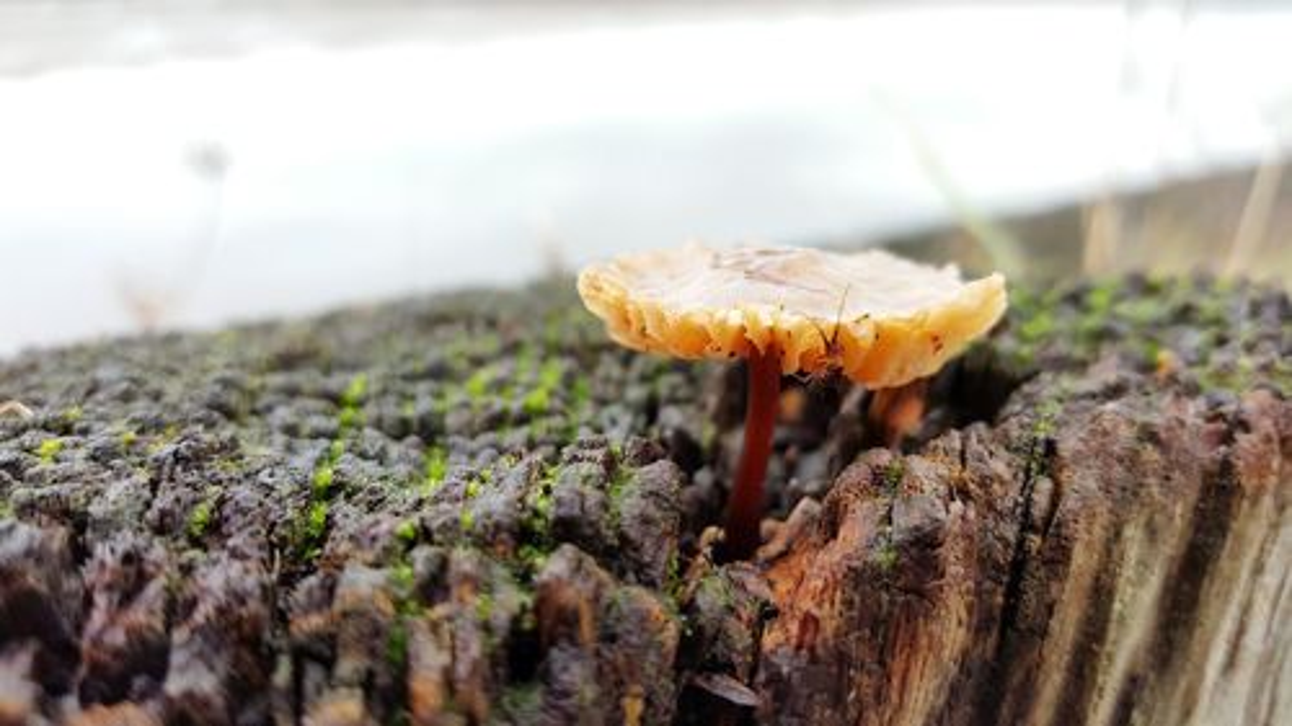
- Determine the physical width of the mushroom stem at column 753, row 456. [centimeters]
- ~0.2 centimetres
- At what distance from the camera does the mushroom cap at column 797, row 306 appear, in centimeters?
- ~12.7 centimetres
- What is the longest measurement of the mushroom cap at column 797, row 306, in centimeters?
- ~2.9 centimetres
